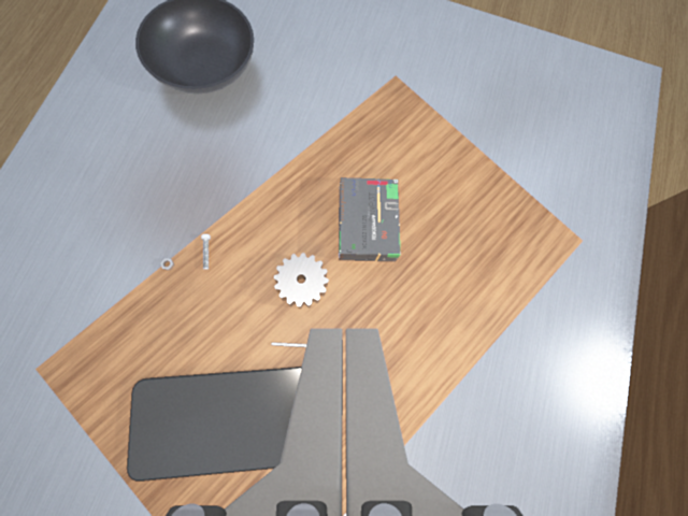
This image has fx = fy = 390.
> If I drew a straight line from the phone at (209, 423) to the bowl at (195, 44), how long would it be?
around 37.9 centimetres
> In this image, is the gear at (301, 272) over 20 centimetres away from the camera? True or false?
true
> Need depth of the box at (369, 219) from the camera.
around 35.4 centimetres
